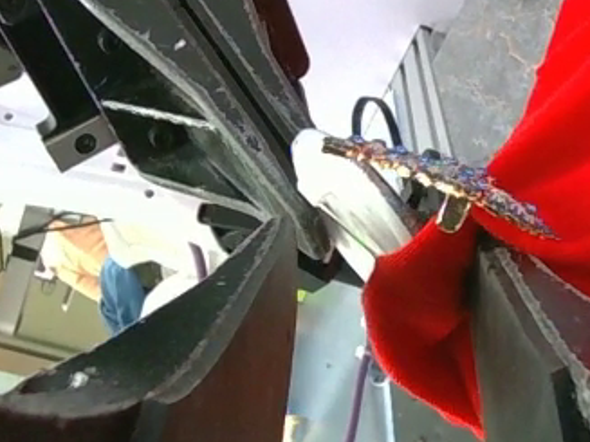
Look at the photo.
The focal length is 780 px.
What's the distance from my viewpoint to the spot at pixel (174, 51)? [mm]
168 mm.
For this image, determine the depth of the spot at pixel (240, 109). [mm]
165 mm.
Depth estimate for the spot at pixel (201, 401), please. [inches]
2.9 in.
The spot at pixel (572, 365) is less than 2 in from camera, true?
No.
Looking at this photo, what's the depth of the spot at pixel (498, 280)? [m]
0.108 m.
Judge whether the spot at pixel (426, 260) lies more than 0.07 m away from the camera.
Yes.
